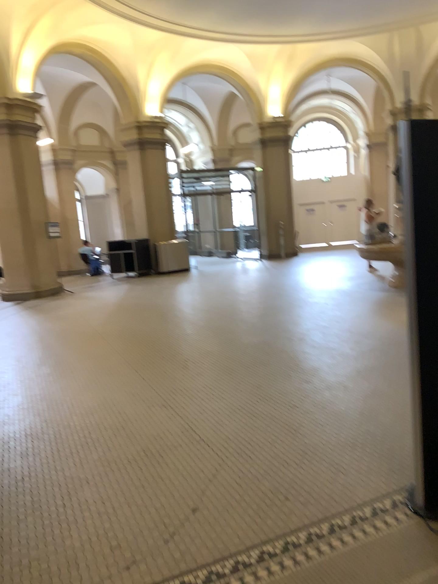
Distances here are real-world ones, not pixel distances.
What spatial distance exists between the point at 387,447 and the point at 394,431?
0.24 m

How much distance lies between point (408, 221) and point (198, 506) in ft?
5.75

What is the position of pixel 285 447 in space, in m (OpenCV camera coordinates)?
(0.42, 1.00, 3.12)

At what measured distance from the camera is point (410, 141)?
209 centimetres

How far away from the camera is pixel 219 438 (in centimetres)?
332

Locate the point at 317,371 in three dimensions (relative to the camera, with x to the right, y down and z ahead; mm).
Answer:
(904, 759, 4523)

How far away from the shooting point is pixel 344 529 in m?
2.26

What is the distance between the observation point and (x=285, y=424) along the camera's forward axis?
11.4 ft

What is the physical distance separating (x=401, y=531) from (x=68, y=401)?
2.98m

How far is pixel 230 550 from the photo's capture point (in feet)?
7.16

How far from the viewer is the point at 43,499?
2721 millimetres

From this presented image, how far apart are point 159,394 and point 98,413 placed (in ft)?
1.84

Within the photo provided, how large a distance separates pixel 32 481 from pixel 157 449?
78cm

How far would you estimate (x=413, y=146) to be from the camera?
2.09 m

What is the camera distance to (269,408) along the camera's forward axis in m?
3.78

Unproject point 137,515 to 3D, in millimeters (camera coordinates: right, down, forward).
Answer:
(-426, 1157, 2498)

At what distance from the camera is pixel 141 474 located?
114 inches
